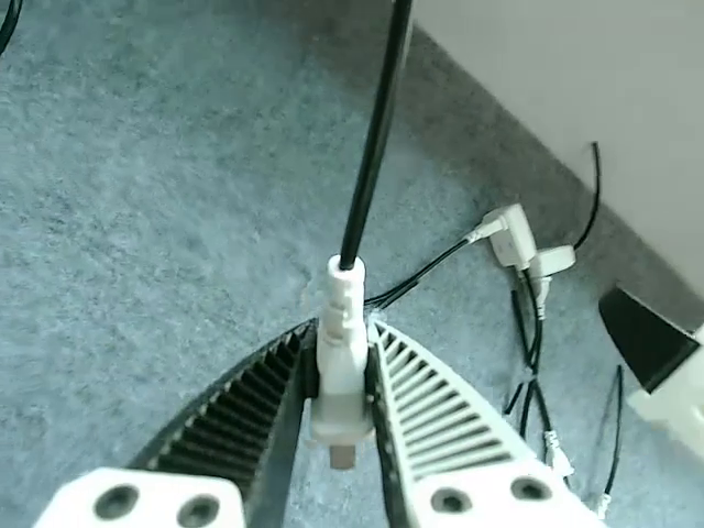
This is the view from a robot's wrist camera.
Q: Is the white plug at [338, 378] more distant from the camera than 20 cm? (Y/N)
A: N.
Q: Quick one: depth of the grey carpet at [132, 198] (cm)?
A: Close to 29.7 cm.
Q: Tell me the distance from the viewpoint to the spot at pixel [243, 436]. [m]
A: About 0.089 m from the camera.
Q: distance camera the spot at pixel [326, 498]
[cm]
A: That's 33.2 cm.
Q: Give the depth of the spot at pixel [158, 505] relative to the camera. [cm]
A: About 6.9 cm.
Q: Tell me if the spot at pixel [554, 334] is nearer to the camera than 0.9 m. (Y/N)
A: Y.
